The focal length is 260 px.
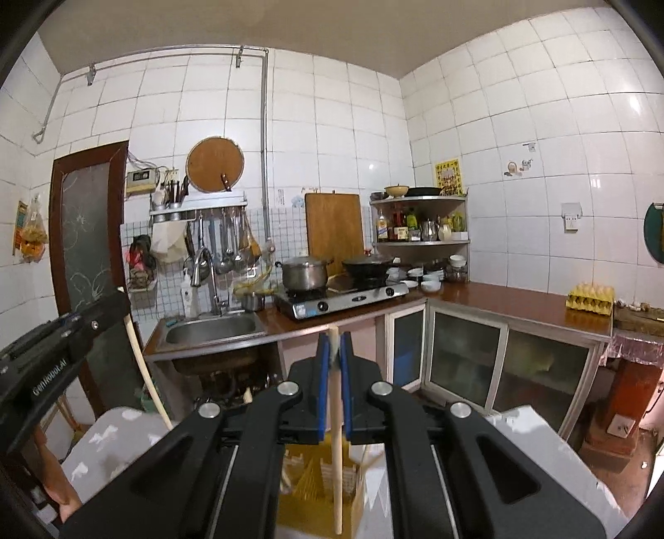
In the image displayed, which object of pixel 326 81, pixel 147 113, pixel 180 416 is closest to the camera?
pixel 180 416

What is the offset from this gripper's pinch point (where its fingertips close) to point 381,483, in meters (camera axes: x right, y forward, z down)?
(0.079, 0.183, 0.317)

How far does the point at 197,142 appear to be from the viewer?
1.286 meters

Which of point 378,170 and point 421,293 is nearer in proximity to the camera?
point 421,293

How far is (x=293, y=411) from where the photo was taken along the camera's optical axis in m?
0.069

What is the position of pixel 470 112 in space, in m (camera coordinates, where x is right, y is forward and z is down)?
(1.052, 1.460, -1.219)

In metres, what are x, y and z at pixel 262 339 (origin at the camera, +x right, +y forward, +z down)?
(-0.293, 1.017, 0.282)

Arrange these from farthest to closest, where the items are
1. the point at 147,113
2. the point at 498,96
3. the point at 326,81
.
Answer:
1. the point at 326,81
2. the point at 498,96
3. the point at 147,113

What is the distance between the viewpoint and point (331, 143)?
172.4 centimetres

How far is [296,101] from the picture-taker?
1556 mm

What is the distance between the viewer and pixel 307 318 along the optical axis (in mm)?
1218

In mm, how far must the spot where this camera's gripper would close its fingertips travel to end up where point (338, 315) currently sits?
1134

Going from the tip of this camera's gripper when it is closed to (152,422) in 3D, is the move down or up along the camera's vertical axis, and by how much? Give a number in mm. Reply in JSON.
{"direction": "down", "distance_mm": 328}

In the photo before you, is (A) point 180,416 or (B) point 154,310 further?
(B) point 154,310

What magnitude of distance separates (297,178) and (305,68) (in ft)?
3.291

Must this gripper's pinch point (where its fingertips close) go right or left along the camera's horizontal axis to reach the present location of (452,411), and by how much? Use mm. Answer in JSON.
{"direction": "right", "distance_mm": 34}

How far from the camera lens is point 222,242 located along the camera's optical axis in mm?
1394

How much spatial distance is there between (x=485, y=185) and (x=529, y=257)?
599 mm

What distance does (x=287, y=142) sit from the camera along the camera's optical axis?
156.7 cm

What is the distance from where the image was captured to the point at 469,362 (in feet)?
4.090

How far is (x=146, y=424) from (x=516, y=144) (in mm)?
2233

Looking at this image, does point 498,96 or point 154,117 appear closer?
point 154,117

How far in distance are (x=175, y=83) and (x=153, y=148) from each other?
0.521 m

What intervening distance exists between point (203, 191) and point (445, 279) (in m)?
1.784

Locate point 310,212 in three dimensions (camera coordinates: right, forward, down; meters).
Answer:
(-0.151, 1.672, -0.402)

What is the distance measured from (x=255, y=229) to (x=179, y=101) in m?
1.067

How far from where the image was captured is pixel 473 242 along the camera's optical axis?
170.4cm
